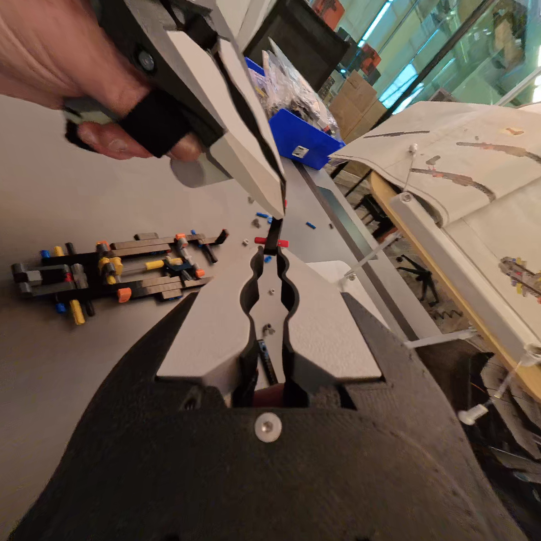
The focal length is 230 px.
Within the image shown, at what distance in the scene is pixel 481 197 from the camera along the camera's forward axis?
0.812 feet

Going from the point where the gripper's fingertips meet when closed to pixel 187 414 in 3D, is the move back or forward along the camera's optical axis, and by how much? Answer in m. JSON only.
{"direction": "back", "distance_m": 0.101}

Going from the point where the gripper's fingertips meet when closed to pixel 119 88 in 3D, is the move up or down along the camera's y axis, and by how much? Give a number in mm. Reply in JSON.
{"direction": "up", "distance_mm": 68}

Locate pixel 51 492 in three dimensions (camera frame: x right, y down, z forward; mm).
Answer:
(-42, 42, 43)

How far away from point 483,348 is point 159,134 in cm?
51.6

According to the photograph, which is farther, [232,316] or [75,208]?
[75,208]

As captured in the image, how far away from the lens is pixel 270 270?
0.338 meters

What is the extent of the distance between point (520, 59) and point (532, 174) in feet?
18.315

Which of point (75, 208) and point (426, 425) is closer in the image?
point (426, 425)

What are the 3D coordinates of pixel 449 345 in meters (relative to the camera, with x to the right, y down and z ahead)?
(0.322, 0.134, 0.407)

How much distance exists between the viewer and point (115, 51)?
0.098 meters

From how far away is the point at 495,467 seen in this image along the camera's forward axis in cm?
34.4

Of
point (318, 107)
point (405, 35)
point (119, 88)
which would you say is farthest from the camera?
point (405, 35)

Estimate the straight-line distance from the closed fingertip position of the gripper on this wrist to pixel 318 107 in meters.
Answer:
0.582

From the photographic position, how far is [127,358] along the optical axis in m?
0.068

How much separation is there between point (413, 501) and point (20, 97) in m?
0.224

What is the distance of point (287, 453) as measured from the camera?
0.149ft

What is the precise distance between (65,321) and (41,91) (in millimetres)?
149

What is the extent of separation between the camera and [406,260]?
2.880 metres

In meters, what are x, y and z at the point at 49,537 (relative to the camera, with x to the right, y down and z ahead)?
(-0.035, 0.043, 0.036)

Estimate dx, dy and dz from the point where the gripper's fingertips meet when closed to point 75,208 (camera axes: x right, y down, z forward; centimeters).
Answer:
(-19.5, -4.7, 7.4)

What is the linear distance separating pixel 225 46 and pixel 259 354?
25.1cm

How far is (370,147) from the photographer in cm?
35.1

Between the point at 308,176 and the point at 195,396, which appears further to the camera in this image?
the point at 308,176

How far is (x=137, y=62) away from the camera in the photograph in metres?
0.090

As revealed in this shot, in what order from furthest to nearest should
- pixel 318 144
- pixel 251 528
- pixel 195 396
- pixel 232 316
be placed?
pixel 318 144
pixel 232 316
pixel 195 396
pixel 251 528
